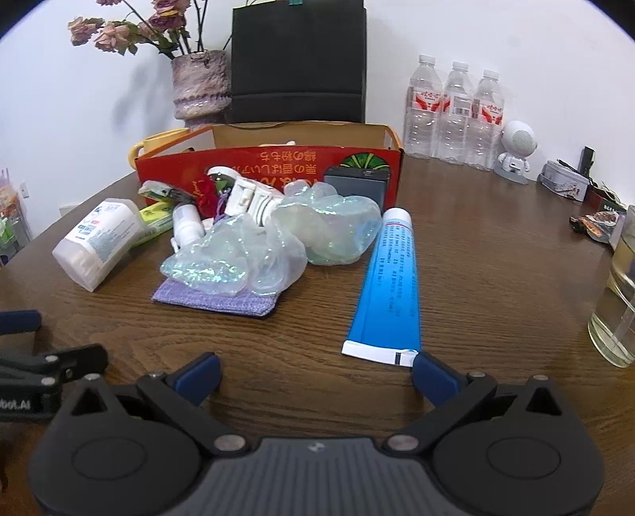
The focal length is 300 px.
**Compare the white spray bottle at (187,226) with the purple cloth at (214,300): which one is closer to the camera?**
The purple cloth

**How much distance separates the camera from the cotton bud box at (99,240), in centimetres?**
Roughly 19.4 cm

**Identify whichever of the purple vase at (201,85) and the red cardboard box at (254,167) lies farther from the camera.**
The purple vase

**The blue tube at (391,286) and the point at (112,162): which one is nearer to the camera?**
The blue tube at (391,286)

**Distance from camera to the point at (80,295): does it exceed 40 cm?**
No

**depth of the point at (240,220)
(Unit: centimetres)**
Roughly 19.2 cm

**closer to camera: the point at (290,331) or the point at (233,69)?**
The point at (290,331)

